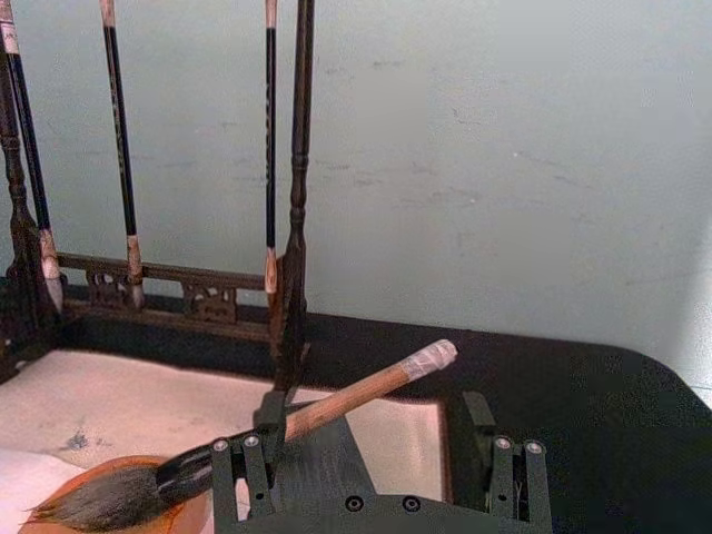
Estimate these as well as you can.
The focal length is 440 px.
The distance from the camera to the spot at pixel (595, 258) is forty-eight centimetres.
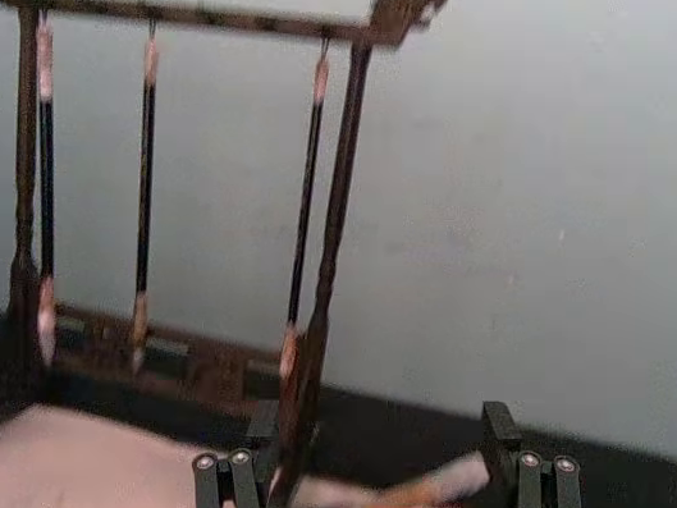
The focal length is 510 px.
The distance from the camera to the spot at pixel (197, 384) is forty centimetres.
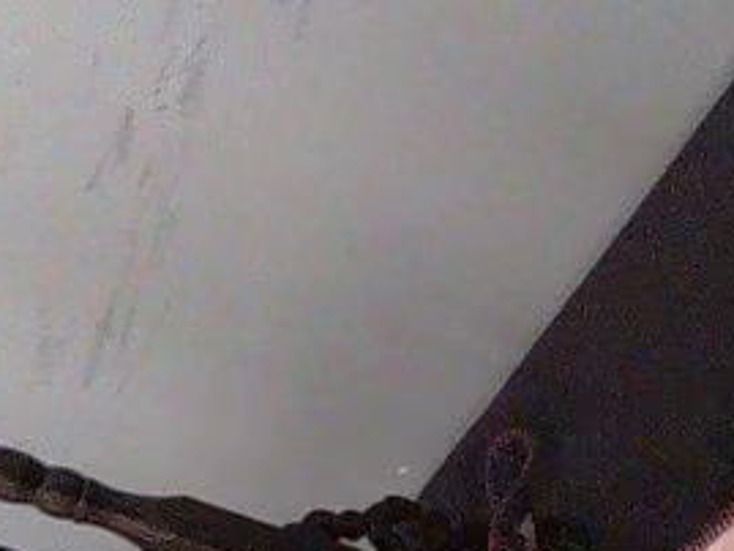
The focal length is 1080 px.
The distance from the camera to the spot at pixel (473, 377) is forty-six centimetres.
